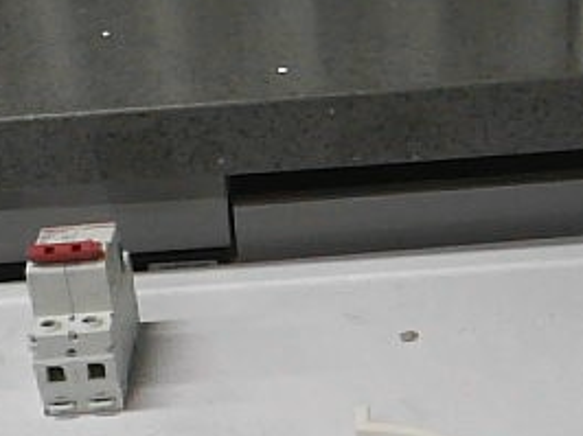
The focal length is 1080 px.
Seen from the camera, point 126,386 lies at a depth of 48 centimetres.
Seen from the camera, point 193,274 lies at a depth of 59 centimetres.
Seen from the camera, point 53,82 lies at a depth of 60 centimetres.
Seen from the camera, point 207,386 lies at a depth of 48 centimetres.
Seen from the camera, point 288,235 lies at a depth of 59 centimetres.
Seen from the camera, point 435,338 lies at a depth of 51 centimetres.
